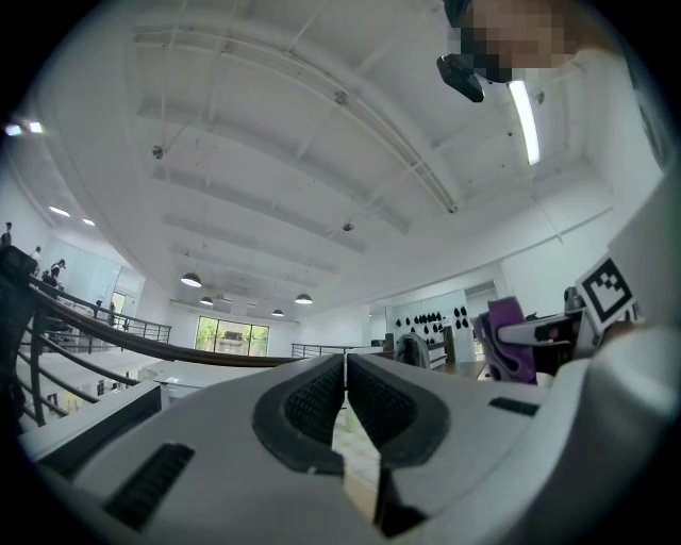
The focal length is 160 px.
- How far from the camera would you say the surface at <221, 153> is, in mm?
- approx. 1930 mm
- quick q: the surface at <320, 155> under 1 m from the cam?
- no
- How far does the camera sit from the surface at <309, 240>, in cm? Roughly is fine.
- approx. 417 cm
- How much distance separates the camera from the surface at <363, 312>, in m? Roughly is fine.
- approx. 4.67 m
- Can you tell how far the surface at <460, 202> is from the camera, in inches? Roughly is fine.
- approx. 101 in
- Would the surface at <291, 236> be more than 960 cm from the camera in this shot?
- no
